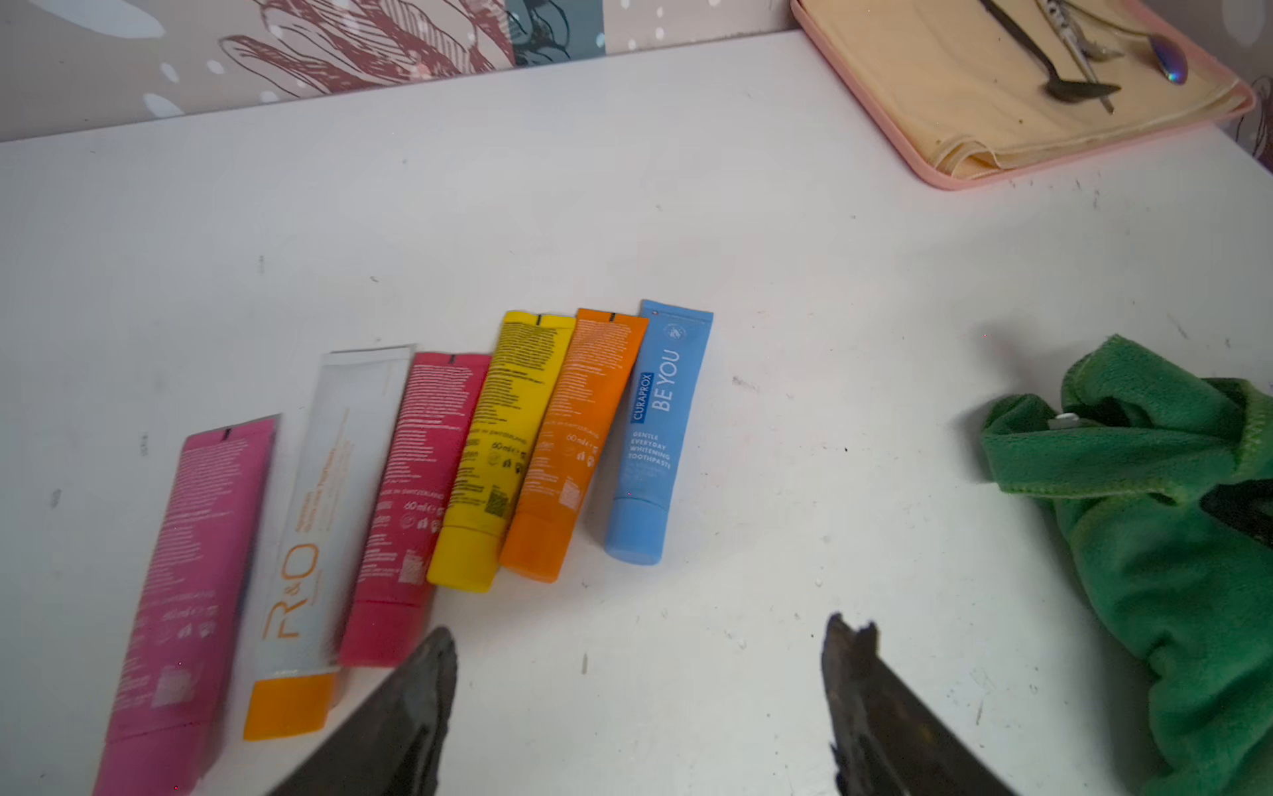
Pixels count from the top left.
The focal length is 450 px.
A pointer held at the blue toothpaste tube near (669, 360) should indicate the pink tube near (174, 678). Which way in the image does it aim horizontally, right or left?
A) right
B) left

B

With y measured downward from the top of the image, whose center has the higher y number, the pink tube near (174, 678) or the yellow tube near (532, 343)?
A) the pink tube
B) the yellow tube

A

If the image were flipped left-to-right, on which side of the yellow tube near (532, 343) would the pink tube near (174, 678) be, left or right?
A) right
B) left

A

